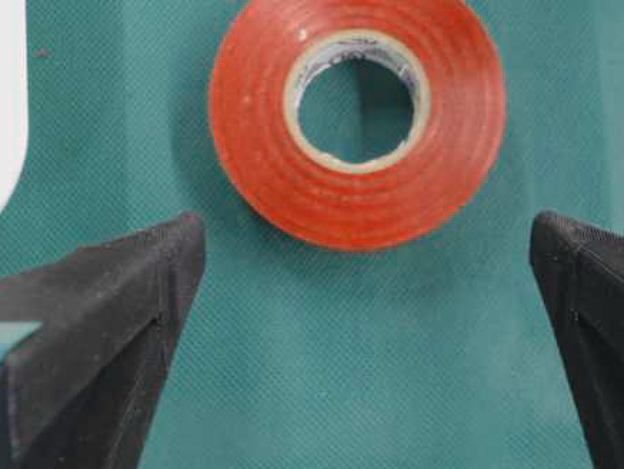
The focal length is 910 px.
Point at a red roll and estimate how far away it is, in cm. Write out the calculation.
Pixel: (460, 136)
Edge pixels: (209, 104), (504, 104)
Size in the image = 504 − 209 = 295 px
True size ≈ 7.4 cm
Distance = focal length × true size / size in the image = 910 × 7.4 / 295 = 22.8 cm
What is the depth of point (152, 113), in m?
0.244
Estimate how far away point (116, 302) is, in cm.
12.8
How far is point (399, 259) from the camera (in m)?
0.239
